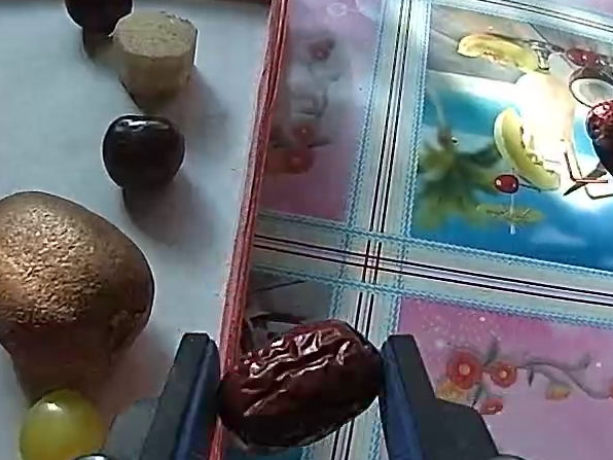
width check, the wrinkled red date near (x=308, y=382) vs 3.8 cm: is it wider no
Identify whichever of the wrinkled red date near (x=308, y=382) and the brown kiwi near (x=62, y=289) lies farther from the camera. the brown kiwi
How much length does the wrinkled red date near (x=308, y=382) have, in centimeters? ~3.0 cm
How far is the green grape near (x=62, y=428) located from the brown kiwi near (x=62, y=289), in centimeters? ~3.7 cm
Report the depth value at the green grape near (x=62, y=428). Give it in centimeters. ~14.8 cm
